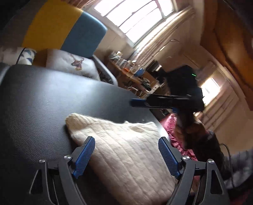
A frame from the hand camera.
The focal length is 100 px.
**Question:** Distance of the surface at (144, 122) from the lens (centimetres)?
**Answer:** 51.5

**Question:** Distance from camera: which is greater, the surface at (106, 105) or the surface at (91, 112)?
**Answer:** surface at (106, 105)

**Question:** Quick one: depth of the surface at (163, 60) (centimetres)?
**Answer:** 240.1

**Question:** I need to know: is the surface at (163, 71) over 100 cm from the camera? True or false?
**Answer:** true

**Question:** Seen from the camera, which is farther off, the surface at (141, 38) or the surface at (79, 72)?
**Answer:** surface at (141, 38)

**Question:** How far is the surface at (79, 72) from the surface at (163, 71) (centimetres)?
**Answer:** 244.9

**Question:** If you measured straight from the surface at (163, 60) to the surface at (91, 112) with a ruler, what would you get (centimetres)?
**Answer:** 282.3

